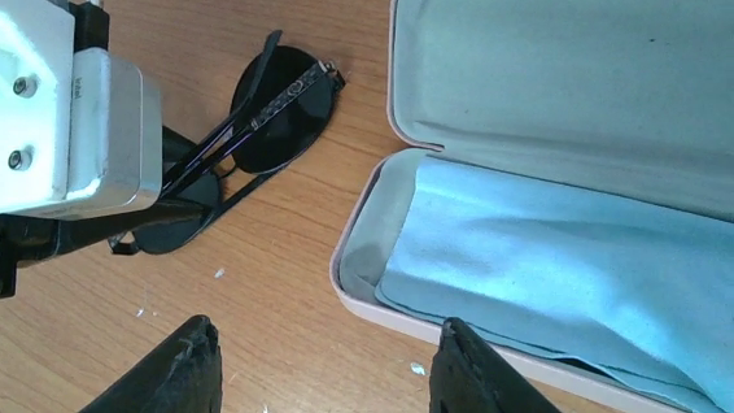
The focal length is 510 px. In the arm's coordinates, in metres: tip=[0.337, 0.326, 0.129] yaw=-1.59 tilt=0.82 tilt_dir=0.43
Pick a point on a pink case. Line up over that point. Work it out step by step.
Pink case: pixel (571, 379)
Where the gripper would land: (428, 314)
Offset right in the image ~ 0.040 m
Offset up in the image ~ -0.017 m
Image right, in the arm's axes = (cos(yaw), sin(yaw)) = (cos(-1.59), sin(-1.59)) = (-0.019, -1.000)
Image up, in the arm's axes = (-sin(yaw), cos(yaw)) = (1.000, -0.019)
Move = offset right * image right + offset up * image up = 0.040 * (-0.019, -1.000) + (-0.017) * (1.000, -0.019) = (-0.018, -0.040) m
New position = tip + move = (0.337, 0.326) + (-0.018, -0.040) = (0.319, 0.286) m
Distance to move = sqrt((-0.018)**2 + (-0.040)**2) = 0.044 m
Lined up before the move (within 0.02 m)? 0.044 >= 0.02, so no
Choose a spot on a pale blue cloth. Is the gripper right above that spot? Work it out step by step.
Pale blue cloth: pixel (617, 283)
Where the gripper would land: (428, 314)
Offset right in the image ~ 0.056 m
Offset up in the image ~ 0.009 m
Image right, in the arm's axes = (cos(yaw), sin(yaw)) = (cos(-1.59), sin(-1.59)) = (-0.019, -1.000)
Image up, in the arm's axes = (-sin(yaw), cos(yaw)) = (1.000, -0.019)
Move = offset right * image right + offset up * image up = 0.056 * (-0.019, -1.000) + 0.009 * (1.000, -0.019) = (0.008, -0.056) m
New position = tip + move = (0.337, 0.326) + (0.008, -0.056) = (0.345, 0.270) m
Distance to move = sqrt(0.008**2 + (-0.056)**2) = 0.057 m
Lined up (within 0.02 m)? 0.057 >= 0.02, so no
